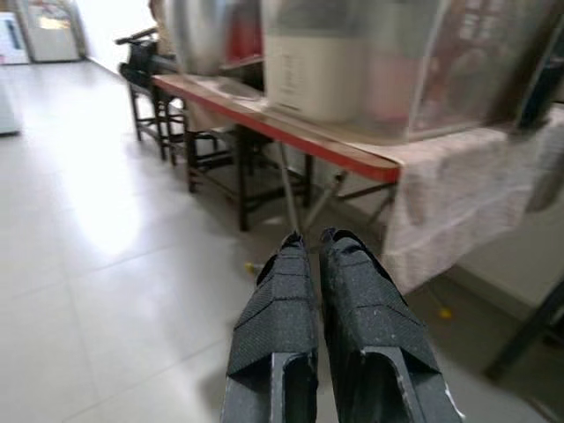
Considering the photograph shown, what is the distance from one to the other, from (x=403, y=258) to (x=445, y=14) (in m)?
0.30

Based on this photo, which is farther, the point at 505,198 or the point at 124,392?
the point at 124,392

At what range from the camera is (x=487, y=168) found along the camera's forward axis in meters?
0.51

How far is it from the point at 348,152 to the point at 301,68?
16.9cm

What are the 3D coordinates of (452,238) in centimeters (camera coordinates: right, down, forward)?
(25.8, 4.9, 54.4)

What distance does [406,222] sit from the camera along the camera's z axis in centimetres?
46.8

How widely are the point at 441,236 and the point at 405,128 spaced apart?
16.8 cm

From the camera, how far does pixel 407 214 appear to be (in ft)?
1.51

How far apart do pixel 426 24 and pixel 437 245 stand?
29.8 cm

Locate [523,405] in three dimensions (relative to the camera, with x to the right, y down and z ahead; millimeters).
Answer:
(637, 530, 949)

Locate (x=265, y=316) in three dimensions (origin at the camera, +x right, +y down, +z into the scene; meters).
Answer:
(-0.003, 0.020, 0.065)

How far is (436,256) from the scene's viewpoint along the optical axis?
540mm

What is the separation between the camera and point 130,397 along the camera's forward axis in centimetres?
94.0

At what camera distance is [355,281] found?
0.235 feet

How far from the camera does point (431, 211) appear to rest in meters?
0.48

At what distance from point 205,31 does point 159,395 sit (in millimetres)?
964

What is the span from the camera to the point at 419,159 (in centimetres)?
44.8

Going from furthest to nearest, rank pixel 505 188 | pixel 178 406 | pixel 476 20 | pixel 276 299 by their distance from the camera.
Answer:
pixel 178 406, pixel 505 188, pixel 476 20, pixel 276 299

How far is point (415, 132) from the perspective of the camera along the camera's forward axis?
1.560 feet

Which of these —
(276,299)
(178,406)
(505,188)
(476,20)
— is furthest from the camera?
(178,406)

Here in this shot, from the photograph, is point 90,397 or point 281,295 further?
point 90,397

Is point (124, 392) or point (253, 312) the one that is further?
point (124, 392)

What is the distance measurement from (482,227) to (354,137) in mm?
269
